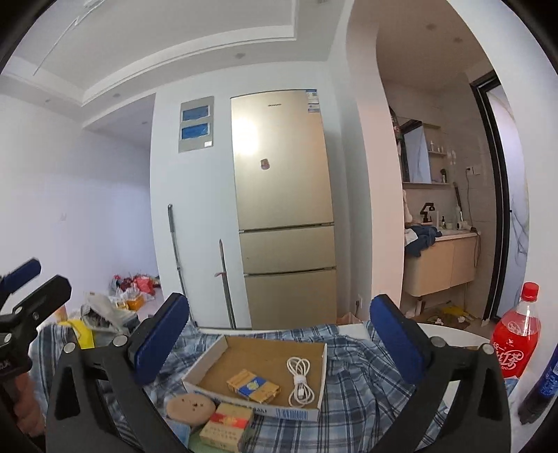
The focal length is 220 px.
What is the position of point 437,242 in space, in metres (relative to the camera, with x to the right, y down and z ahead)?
(1.071, 0.067, 1.145)

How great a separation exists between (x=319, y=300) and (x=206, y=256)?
39.02 inches

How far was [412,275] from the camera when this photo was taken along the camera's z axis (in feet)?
4.069

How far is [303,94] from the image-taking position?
3.465 ft

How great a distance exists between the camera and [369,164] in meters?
1.156

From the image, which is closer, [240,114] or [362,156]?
[240,114]

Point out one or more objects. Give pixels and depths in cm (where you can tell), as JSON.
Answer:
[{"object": "box", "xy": [316, 413], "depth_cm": 22.4}, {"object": "carton", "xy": [228, 425]}, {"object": "plaid cloth", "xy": [356, 383], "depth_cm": 30.0}, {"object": "disc", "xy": [190, 408]}, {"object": "cable", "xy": [299, 380]}, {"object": "pack", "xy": [253, 383], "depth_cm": 31.0}]

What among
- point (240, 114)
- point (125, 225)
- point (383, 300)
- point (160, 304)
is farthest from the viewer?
point (125, 225)

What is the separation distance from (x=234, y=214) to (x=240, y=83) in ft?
3.857

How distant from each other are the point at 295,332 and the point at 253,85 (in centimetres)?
186.8

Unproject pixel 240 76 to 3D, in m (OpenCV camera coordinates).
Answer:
(-0.340, -1.403, 1.530)

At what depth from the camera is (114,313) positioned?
458 mm

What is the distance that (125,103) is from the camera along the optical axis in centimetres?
158.5

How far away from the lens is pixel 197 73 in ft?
4.930

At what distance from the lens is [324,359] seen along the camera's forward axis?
1.126ft

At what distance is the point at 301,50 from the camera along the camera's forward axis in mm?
1343

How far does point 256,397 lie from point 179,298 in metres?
0.299

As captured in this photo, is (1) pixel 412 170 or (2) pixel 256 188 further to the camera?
(1) pixel 412 170
